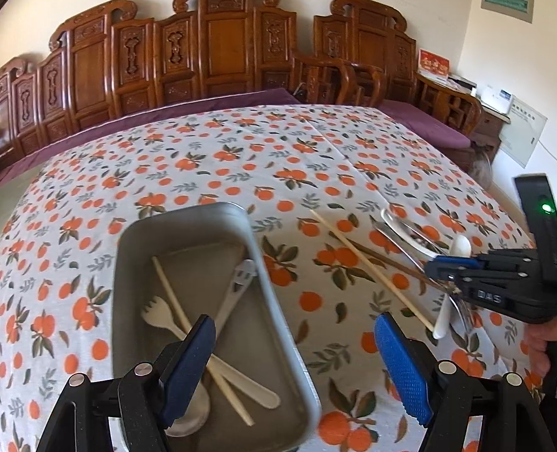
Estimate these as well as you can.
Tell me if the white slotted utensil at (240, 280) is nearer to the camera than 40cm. Yes.
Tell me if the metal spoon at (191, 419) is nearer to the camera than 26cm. Yes.
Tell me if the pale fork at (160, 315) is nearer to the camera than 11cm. No.
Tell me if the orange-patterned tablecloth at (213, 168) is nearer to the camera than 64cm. Yes.
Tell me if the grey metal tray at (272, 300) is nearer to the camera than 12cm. No.
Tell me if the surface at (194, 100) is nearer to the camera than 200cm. Yes.
